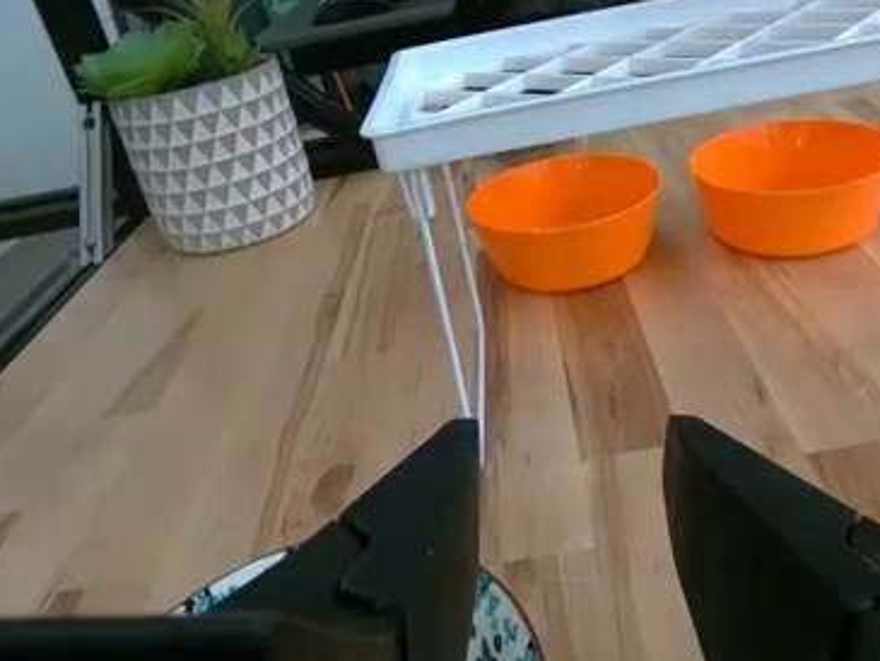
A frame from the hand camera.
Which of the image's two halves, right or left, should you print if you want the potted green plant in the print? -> Left.
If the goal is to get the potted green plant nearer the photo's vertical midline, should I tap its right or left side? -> Left.
